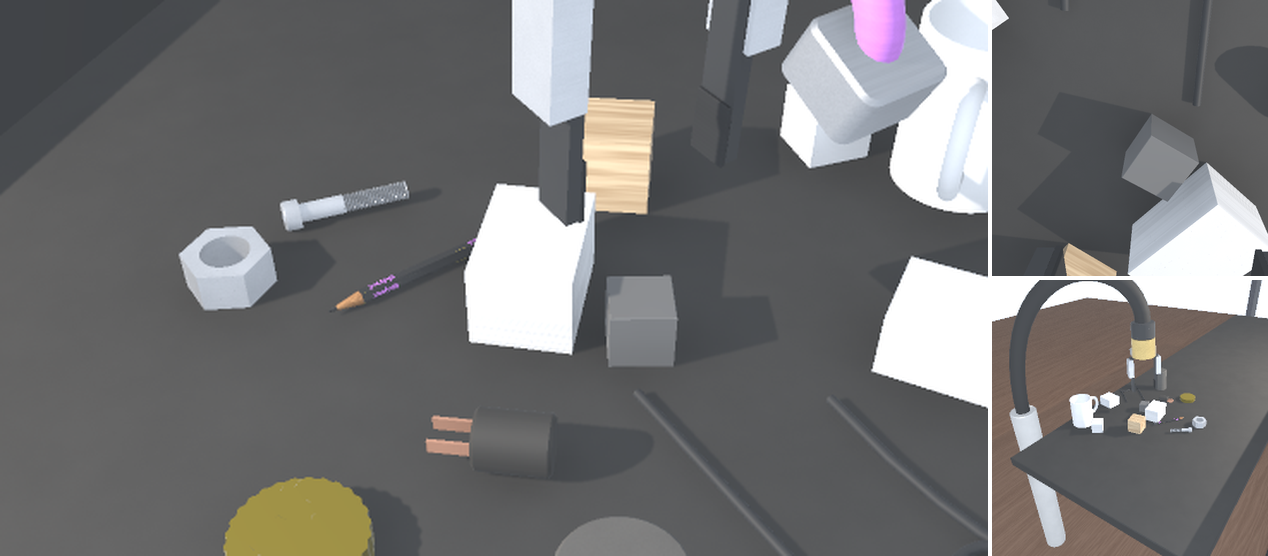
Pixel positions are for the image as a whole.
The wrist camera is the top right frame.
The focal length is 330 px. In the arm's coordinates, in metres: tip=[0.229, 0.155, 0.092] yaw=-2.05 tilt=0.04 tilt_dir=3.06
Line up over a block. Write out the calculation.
Block: at (1197, 240)
Going straight down, the gripper lands at: (1157, 181)
Offset right in the picture: about 0.021 m
Offset up in the picture: about -0.028 m
Picture right, in the arm's axes = (cos(yaw), sin(yaw)) = (cos(-2.05), sin(-2.05)) = (-0.461, -0.887)
Picture up, in the arm's axes = (-sin(yaw), cos(yaw)) = (0.887, -0.461)
Move = offset right * picture right + offset up * picture up = 0.021 * (-0.461, -0.887) + (-0.028) * (0.887, -0.461) = (-0.035, -0.006) m
Target = tip + move = (0.229, 0.155) + (-0.035, -0.006) = (0.194, 0.149) m
Length of the move = sqrt((-0.035)^2 + (-0.006)^2) = 0.036 m
Already lined up (within 0.02 m)? 0.036 >= 0.02, so no
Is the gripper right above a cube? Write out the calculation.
Cube: at (1160, 158)
Going straight down, the gripper lands at: (1157, 181)
Offset right in the picture: about 0.002 m
Offset up in the picture: about 0.014 m
Picture right, in the arm's axes = (cos(yaw), sin(yaw)) = (cos(-2.05), sin(-2.05)) = (-0.461, -0.887)
Picture up, in the arm's axes = (-sin(yaw), cos(yaw)) = (0.887, -0.461)
Move = offset right * picture right + offset up * picture up = 0.002 * (-0.461, -0.887) + 0.014 * (0.887, -0.461) = (0.011, -0.008) m
Target = tip + move = (0.229, 0.155) + (0.011, -0.008) = (0.240, 0.147) m
Length of the move = sqrt(0.011^2 + (-0.008)^2) = 0.014 m
Lined up (within 0.02 m)? 0.014 < 0.02, so yes
